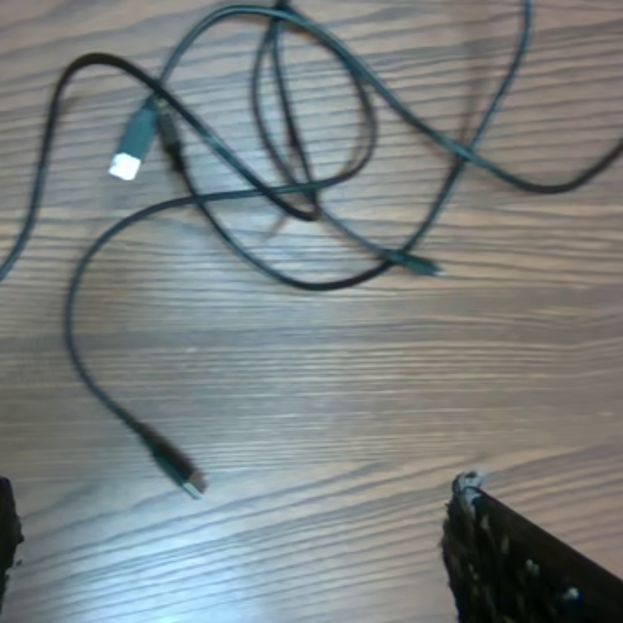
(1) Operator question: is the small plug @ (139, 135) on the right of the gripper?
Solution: No
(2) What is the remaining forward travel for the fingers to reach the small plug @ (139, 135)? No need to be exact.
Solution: 0.26 metres
